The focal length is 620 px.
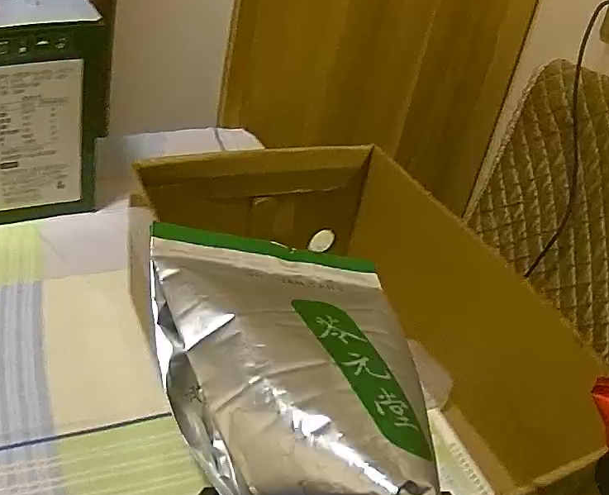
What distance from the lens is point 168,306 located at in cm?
15.1

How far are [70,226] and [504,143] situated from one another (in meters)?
0.645

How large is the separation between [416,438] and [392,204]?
38.2 cm

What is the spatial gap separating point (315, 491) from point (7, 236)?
0.511m

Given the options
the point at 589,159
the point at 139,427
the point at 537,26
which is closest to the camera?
the point at 139,427

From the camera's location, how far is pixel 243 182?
0.474 meters

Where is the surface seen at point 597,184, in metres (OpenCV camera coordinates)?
(0.394, -0.097, 0.771)

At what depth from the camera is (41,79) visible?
49.4 cm

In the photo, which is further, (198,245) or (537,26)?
(537,26)

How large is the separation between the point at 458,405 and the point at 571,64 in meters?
0.608

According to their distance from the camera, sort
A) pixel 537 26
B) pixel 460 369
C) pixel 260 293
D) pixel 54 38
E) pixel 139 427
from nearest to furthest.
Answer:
pixel 260 293, pixel 139 427, pixel 460 369, pixel 54 38, pixel 537 26

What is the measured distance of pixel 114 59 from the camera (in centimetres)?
140.9

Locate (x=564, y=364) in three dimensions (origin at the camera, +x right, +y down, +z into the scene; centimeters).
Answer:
(16.0, 6.8, 35.0)

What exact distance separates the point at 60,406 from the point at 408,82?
688 mm

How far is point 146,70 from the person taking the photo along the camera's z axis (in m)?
1.129

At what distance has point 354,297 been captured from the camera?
165 mm

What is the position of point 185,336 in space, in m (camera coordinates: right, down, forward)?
(-0.028, 0.021, 0.143)

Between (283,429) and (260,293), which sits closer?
(283,429)

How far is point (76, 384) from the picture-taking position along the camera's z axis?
0.410m

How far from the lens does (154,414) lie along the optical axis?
15.80 inches

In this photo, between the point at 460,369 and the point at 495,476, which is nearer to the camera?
the point at 495,476

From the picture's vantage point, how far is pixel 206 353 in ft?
0.458

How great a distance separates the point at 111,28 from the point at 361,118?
0.824 metres
